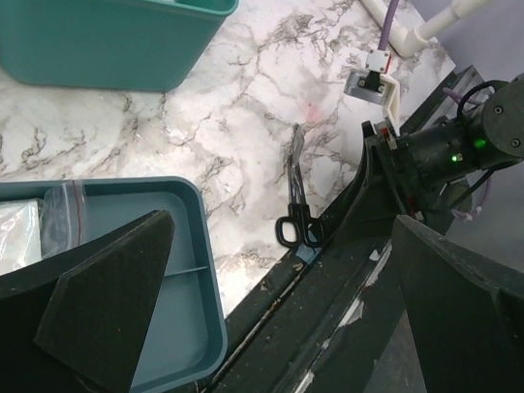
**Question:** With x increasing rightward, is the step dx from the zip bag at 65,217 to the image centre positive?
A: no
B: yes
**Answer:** B

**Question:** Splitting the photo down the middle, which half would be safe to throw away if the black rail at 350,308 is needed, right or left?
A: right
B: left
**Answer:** B

